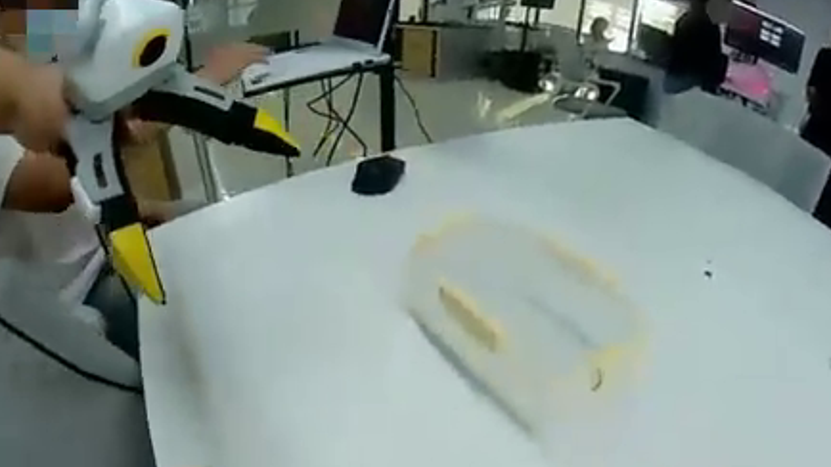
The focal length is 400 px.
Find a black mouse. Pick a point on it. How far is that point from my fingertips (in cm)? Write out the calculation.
Where the fingertips would meet: at (484, 448), depth ≈ 12.8 cm
Black mouse: at (380, 173), depth ≈ 53.0 cm
Forward = object depth - fingertip depth = 53.0 - 12.8 = 40.2 cm
Right of the fingertips ≈ -10.9 cm
Down from the fingertips ≈ -20.7 cm
Distance = sqrt(forward^2 + right^2 + down^2) = sqrt(40.2^2 + (-10.9)^2 + (-20.7)^2) = 46.5 cm
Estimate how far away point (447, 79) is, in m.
4.373
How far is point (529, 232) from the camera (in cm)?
47.5
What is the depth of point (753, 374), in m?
0.311
